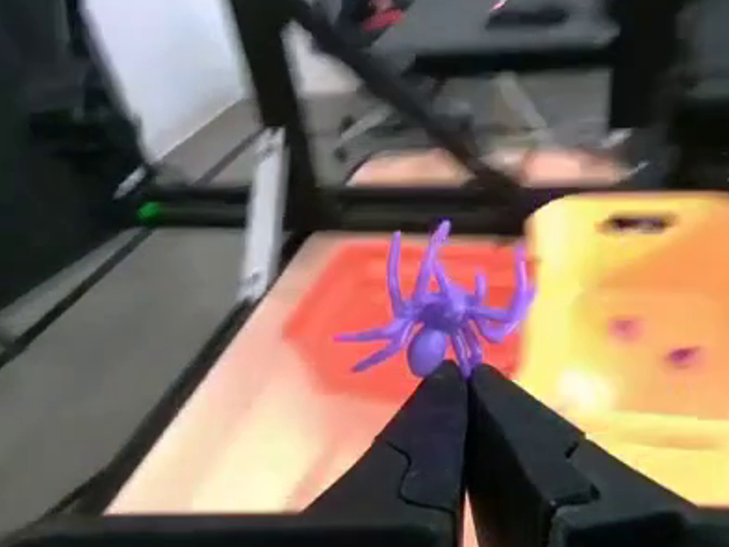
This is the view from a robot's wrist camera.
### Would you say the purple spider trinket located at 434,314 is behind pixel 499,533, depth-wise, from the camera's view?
Yes.

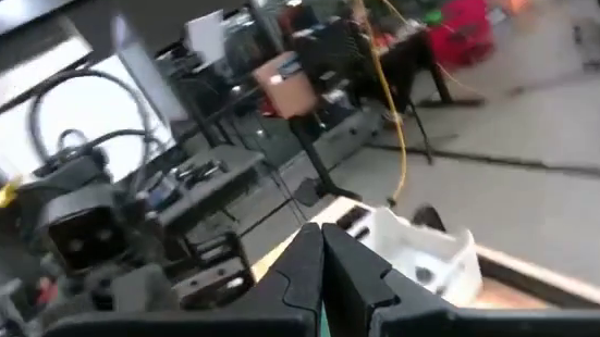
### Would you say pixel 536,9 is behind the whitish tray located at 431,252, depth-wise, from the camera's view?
Yes.

